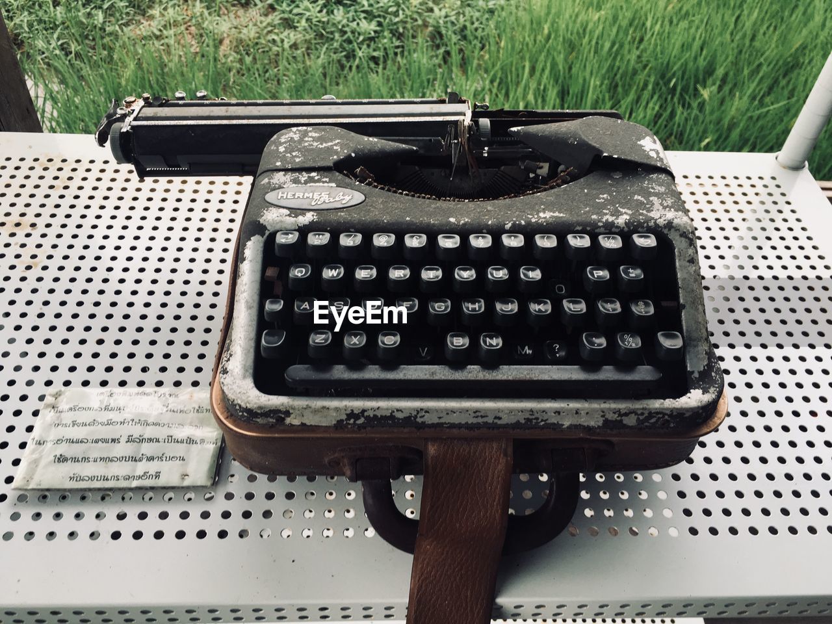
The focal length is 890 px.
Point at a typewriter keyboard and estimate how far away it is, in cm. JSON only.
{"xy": [471, 314], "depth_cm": 49.0}
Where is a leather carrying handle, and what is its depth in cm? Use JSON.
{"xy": [516, 526], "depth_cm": 49.7}
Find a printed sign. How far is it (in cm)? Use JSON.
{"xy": [121, 439], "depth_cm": 52.6}
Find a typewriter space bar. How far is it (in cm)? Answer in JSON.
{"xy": [475, 377], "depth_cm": 48.7}
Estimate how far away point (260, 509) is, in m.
0.52
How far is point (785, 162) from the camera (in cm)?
71.6
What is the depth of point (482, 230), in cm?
51.5
